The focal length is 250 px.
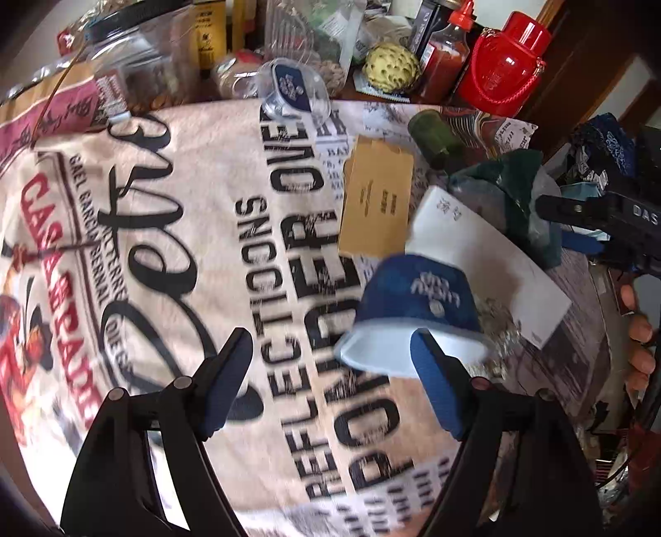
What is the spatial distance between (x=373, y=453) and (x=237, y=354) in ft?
0.340

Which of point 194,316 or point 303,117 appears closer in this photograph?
point 194,316

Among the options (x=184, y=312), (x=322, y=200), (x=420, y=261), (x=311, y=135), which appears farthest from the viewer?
(x=311, y=135)

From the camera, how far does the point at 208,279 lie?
0.470 feet

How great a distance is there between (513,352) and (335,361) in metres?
0.146

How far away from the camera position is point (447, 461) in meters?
0.120

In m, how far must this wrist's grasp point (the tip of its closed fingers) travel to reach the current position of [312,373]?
0.027

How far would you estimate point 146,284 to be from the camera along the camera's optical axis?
0.134m

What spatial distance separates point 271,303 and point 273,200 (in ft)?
0.238

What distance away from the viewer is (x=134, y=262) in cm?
13.6

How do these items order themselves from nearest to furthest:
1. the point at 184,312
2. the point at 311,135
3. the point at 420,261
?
the point at 420,261, the point at 184,312, the point at 311,135

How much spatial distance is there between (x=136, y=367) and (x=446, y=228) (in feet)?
0.702

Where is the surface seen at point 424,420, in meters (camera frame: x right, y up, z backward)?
(0.059, -0.097, -0.131)

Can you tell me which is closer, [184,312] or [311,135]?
[184,312]

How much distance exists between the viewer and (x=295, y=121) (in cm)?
20.7

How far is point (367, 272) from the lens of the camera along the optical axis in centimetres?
16.1

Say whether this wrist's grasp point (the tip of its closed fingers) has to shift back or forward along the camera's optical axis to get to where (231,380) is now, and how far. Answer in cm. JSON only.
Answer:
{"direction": "back", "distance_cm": 5.3}

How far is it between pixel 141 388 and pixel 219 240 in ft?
0.363

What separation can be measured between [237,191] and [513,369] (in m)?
0.253

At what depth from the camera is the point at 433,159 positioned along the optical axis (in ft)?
0.663

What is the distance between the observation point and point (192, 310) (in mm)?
135

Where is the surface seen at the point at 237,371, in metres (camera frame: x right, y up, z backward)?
(-0.034, -0.039, -0.083)

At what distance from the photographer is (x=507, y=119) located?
243 mm

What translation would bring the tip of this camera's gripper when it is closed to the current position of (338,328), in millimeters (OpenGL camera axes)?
(5, -1, -15)

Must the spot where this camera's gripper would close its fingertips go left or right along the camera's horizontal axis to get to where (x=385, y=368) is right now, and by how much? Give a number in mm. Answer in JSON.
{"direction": "right", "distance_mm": 32}

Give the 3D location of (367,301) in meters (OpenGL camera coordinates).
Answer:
(0.016, -0.015, -0.109)

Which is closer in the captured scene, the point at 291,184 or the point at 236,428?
the point at 236,428
